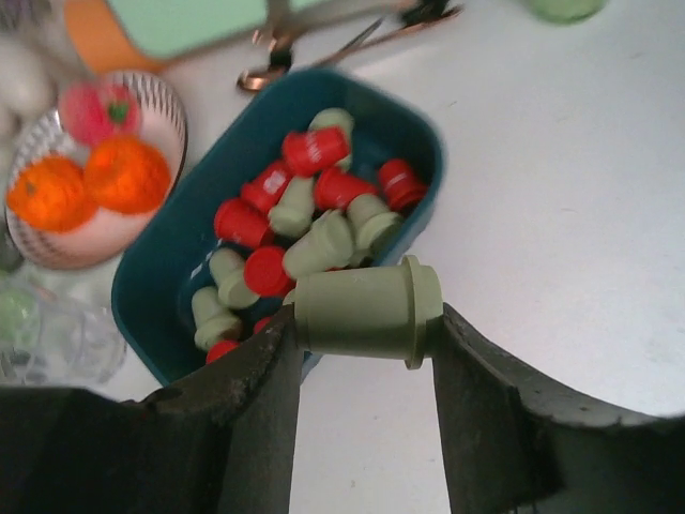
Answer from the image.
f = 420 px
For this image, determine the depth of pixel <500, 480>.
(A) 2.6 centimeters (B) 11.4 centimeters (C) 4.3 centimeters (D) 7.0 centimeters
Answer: (D)
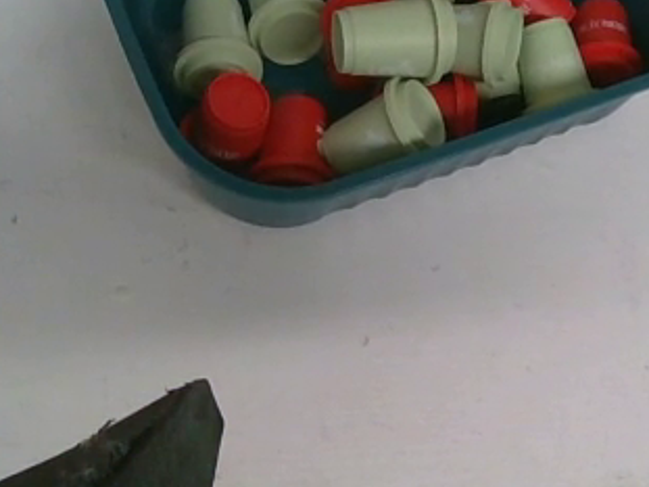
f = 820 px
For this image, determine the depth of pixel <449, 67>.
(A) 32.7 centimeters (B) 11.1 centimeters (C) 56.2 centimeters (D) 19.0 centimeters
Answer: (A)
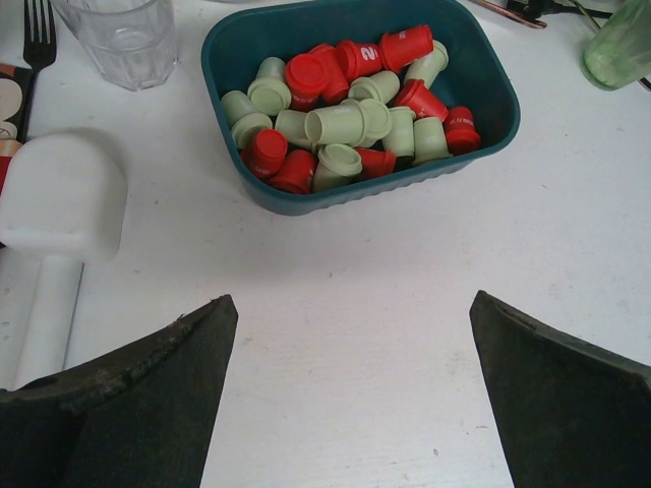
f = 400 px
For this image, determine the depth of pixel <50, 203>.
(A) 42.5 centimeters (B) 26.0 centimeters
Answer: (B)
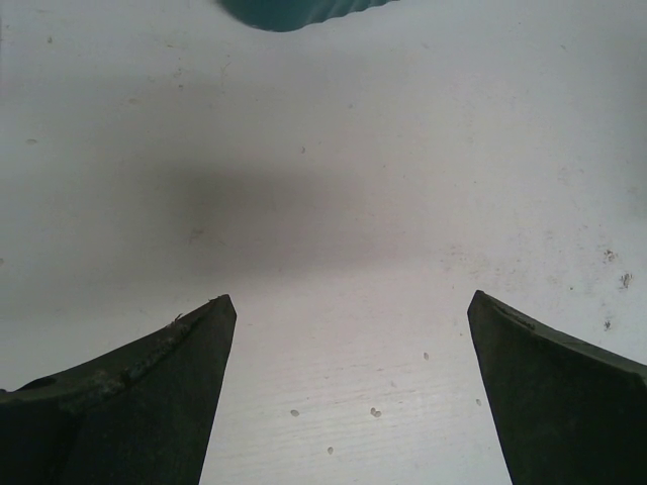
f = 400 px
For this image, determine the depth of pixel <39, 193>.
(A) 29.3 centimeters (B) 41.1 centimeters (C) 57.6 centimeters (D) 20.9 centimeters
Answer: (D)
